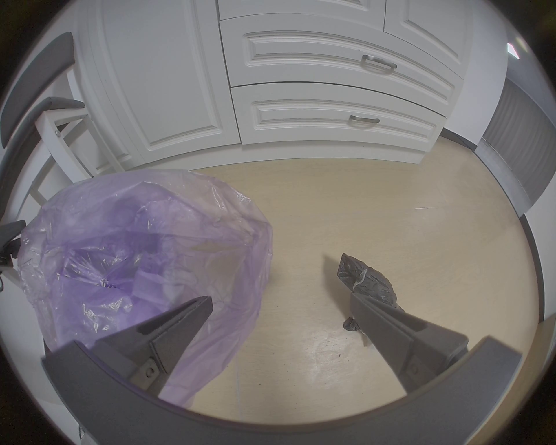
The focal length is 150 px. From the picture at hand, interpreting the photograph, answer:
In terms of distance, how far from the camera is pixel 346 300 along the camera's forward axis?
0.275 m

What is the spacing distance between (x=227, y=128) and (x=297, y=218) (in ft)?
1.141

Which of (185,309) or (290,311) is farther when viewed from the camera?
(290,311)

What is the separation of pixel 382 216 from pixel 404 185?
21.8cm

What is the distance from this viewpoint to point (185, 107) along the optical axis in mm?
324

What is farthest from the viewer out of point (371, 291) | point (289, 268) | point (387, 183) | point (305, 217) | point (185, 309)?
point (387, 183)

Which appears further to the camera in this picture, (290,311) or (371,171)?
(371,171)

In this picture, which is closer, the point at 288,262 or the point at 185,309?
the point at 185,309

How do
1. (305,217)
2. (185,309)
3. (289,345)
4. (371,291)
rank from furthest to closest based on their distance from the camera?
1. (305,217)
2. (289,345)
3. (371,291)
4. (185,309)

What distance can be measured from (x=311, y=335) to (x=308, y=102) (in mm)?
563

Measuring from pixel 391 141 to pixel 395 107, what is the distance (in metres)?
0.138

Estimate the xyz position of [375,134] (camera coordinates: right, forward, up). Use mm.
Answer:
(340, 420, 307)

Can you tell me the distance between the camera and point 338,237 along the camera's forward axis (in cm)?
35.5

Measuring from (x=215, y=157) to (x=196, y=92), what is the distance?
0.236 metres

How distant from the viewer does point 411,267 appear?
0.295m

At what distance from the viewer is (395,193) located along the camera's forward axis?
428 millimetres

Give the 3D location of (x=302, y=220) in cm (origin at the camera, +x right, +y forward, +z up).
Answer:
(6.5, 38.7, 0.6)

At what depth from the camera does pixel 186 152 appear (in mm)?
456

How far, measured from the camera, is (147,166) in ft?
1.548

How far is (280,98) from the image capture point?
33.8 centimetres

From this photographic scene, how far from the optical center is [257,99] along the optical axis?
0.336 metres

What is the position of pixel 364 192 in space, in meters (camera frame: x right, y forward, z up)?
(0.277, 0.431, 0.095)

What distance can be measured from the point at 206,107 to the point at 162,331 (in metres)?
0.499
